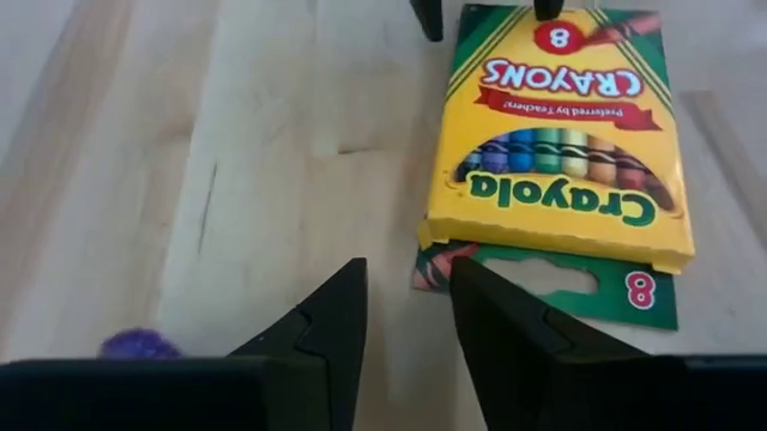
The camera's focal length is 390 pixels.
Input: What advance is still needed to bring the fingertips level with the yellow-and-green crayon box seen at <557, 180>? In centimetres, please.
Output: 1.0cm
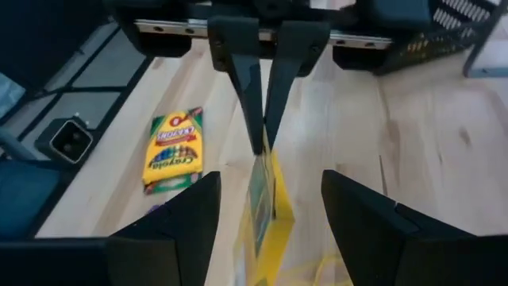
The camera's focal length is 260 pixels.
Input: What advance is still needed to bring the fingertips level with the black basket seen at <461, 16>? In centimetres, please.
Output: 27.4cm
